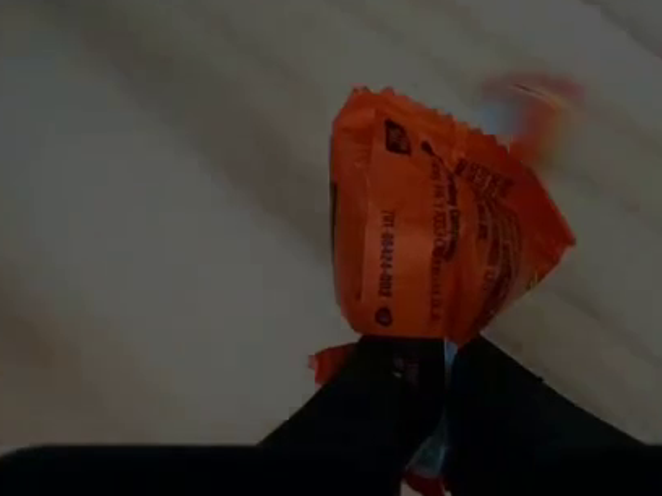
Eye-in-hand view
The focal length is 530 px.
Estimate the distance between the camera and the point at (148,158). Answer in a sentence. The distance between the camera and the point at (148,158) comes out to 9.6 inches.
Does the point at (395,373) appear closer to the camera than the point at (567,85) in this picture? Yes
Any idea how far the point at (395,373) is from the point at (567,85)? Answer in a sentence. The point at (395,373) and the point at (567,85) are 6.4 inches apart.
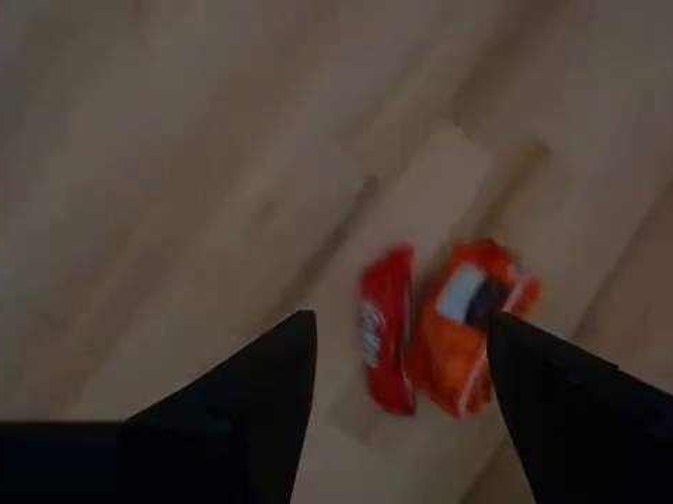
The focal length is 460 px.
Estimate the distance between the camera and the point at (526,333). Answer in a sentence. The distance between the camera and the point at (526,333) comes out to 3.5 inches.
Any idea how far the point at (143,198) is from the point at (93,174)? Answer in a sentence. The point at (143,198) and the point at (93,174) are 1.2 inches apart.
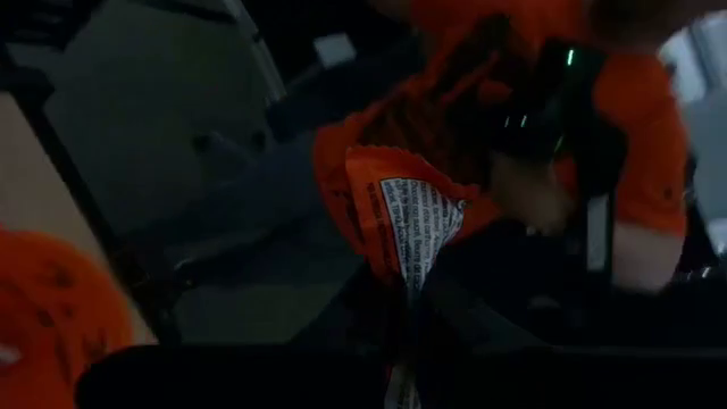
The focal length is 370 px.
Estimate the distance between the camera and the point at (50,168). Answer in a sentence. The distance between the camera and the point at (50,168) comes out to 16.0 inches.
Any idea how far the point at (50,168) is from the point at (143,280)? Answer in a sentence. The point at (50,168) and the point at (143,280) are 6.3 inches apart.
